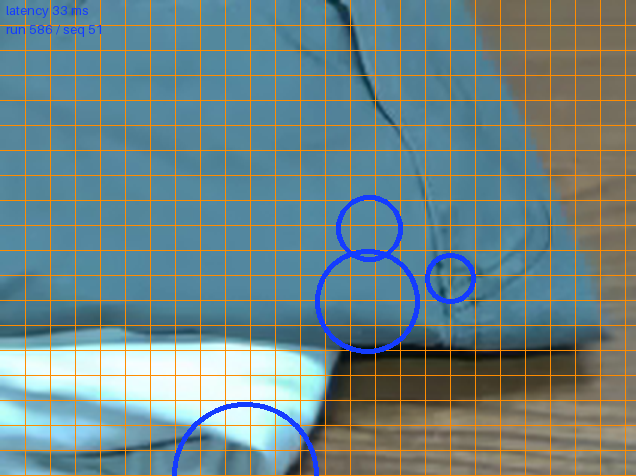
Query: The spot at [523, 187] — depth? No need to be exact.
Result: 12 inches.
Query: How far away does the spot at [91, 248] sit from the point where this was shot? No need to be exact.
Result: 11 inches.
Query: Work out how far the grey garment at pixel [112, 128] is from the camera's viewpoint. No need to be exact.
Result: 13 inches.
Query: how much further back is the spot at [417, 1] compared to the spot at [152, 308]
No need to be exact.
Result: 4 inches.
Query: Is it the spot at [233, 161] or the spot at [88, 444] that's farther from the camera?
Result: The spot at [233, 161].
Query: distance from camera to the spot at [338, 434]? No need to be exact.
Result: 12 inches.
